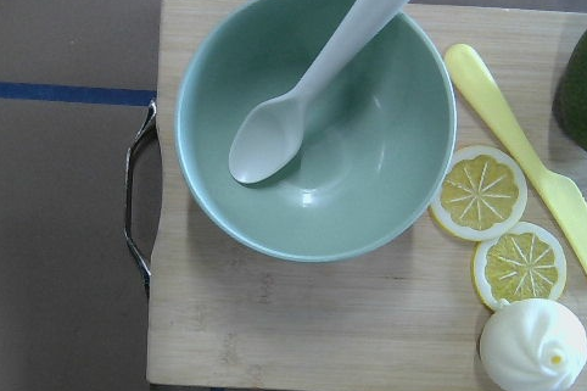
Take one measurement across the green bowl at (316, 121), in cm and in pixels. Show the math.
Physical size: about 13.5 cm
Edges: (191, 59), (435, 188)
Apparent size = sqrt((435 - 191)^2 + (188 - 59)^2) = 276 px
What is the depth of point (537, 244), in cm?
34.7
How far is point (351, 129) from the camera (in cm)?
32.5
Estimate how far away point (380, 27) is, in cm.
27.3
